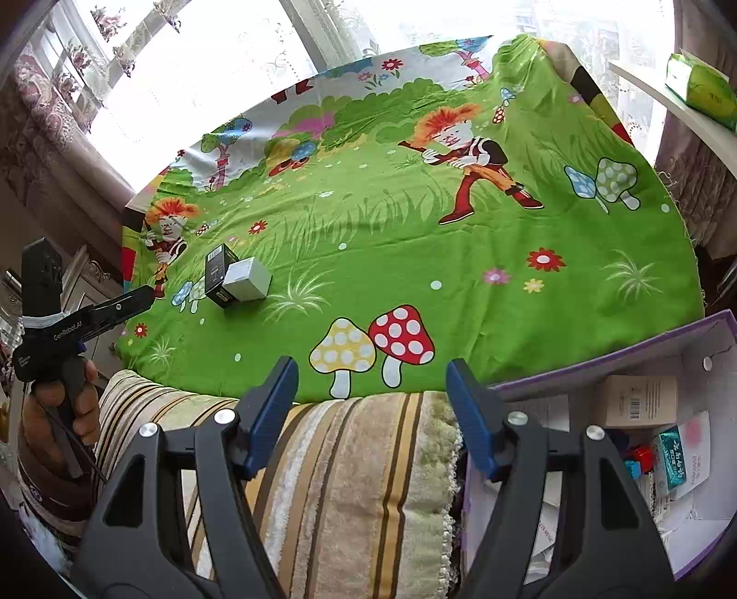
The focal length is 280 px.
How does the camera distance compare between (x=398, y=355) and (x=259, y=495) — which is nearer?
(x=259, y=495)

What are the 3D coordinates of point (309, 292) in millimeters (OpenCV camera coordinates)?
(-69, 6, 305)

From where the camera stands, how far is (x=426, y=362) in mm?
218

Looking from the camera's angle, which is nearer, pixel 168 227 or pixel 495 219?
pixel 495 219

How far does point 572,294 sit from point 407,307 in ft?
0.485

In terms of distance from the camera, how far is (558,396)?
0.200 meters

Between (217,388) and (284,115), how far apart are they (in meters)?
0.564

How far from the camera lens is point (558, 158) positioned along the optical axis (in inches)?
9.49

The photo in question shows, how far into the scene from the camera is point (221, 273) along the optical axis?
32.4cm

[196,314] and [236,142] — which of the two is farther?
[236,142]

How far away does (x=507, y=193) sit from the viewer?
28.4cm

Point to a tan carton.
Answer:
(639, 401)

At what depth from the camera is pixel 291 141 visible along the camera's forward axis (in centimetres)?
52.2

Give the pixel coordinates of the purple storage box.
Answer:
[611,368]

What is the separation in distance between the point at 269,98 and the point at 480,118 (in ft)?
1.572

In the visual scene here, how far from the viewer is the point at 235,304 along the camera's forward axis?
1.119 ft

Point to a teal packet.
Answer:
[669, 455]

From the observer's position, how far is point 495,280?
232mm

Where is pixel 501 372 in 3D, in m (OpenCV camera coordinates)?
(0.094, 0.063, 0.187)

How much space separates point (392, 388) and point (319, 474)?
9.6 centimetres
